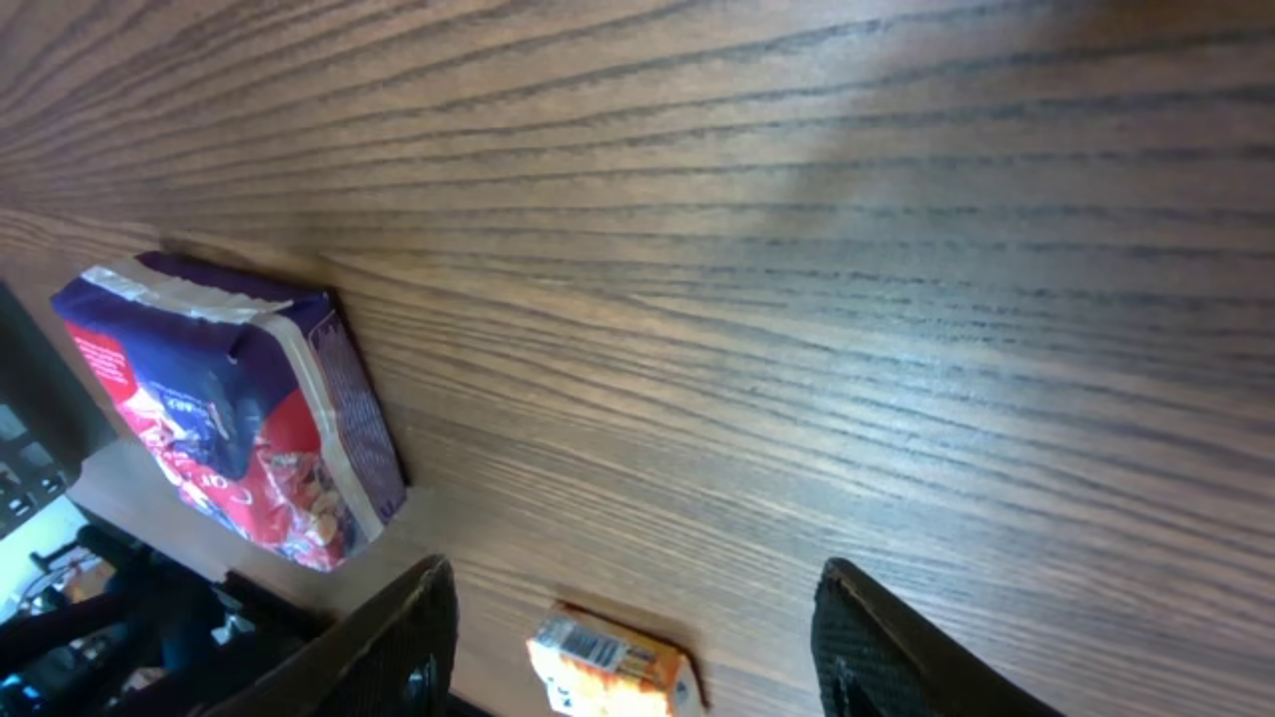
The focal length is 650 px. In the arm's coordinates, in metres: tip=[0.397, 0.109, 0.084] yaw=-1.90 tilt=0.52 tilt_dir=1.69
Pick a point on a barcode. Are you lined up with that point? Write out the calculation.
Barcode: at (594, 648)
Going straight down, the gripper lands at: (802, 302)
Gap right in the picture ≈ -0.059 m
Gap up in the picture ≈ -0.187 m
Picture right, in the arm's axes = (cos(yaw), sin(yaw)) = (cos(-1.90), sin(-1.90)) = (-0.323, -0.946)
Picture up, in the arm's axes = (-sin(yaw), cos(yaw)) = (0.946, -0.323)
Move = gap right × picture right + gap up × picture up = -0.059 × (-0.323, -0.946) + (-0.187) × (0.946, -0.323) = (-0.158, 0.116) m
Target = tip + move = (0.397, 0.109) + (-0.158, 0.116) = (0.239, 0.225) m
Distance to move = √((-0.158)² + 0.116²) = 0.196 m
Lined up (within 0.02 m)? 0.196 ≥ 0.02, so no
